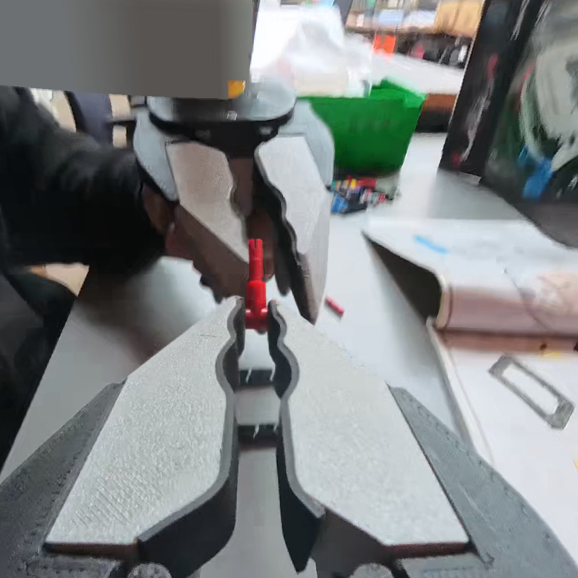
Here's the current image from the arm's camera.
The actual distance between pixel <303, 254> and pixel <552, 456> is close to 18.9 cm.
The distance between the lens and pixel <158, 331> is 31.8 cm.
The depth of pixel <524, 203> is 56.7 cm.
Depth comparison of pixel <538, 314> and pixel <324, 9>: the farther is pixel <324, 9>.
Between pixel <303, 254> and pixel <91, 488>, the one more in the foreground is pixel <91, 488>.
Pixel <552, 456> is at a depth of 23.7 cm.
